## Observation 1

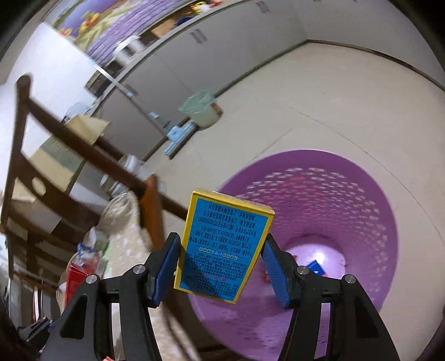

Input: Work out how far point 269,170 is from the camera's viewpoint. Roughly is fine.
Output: Maybe 207 mm.
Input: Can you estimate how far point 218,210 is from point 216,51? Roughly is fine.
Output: approx 1566 mm
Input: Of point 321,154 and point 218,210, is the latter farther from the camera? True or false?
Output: False.
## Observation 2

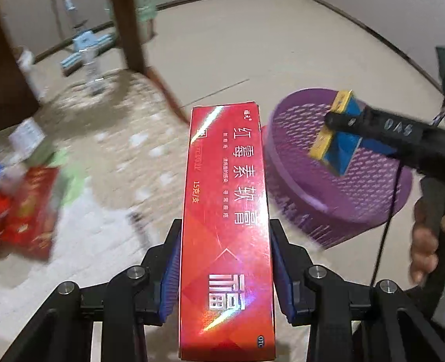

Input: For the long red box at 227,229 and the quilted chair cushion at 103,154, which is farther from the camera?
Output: The quilted chair cushion, I'd say.
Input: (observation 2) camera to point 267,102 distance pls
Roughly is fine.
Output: Somewhere near 899 mm.
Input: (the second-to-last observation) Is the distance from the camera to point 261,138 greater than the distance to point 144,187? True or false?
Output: True.
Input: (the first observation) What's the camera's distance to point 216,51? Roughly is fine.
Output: The camera is 1094 mm from point 216,51.
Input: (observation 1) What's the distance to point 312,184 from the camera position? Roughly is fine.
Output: The camera is 202 mm from point 312,184.
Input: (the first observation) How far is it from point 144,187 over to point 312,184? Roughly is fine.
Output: I'd say 293 mm.
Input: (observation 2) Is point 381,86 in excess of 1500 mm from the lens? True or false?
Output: False.
